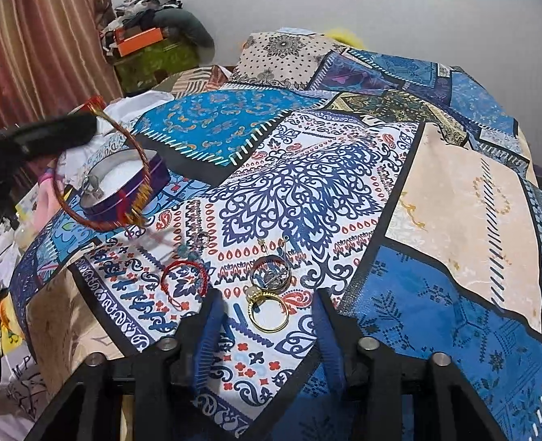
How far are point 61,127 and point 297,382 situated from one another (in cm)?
14.7

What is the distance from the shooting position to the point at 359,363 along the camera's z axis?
6.7cm

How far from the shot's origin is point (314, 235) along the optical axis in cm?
14.4

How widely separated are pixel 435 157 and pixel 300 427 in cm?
24.5

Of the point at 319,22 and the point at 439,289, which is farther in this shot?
the point at 319,22

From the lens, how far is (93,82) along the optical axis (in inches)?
48.94

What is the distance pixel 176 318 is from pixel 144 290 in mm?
29

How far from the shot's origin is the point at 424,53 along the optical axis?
3.006ft

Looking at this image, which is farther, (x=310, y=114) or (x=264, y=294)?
(x=310, y=114)

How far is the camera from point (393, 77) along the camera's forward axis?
522 millimetres

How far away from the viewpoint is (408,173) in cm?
18.2

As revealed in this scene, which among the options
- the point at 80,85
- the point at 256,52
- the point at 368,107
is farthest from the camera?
the point at 80,85

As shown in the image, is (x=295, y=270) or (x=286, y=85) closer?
(x=295, y=270)

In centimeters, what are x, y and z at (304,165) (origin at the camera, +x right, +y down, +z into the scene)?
(2.4, -4.0, 18.0)

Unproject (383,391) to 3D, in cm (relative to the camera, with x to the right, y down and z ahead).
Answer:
(3.1, 4.6, 5.2)

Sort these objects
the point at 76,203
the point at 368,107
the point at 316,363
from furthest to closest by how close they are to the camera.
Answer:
the point at 368,107
the point at 76,203
the point at 316,363

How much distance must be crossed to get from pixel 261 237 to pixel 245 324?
5.5cm

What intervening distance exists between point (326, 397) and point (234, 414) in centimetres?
3.5

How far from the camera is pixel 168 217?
16.8cm

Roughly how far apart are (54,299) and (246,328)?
0.160 m

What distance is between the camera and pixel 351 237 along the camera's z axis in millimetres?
142

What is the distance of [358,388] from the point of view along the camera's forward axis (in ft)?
0.193

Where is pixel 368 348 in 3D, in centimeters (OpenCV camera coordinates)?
(3.3, 4.2, 7.0)
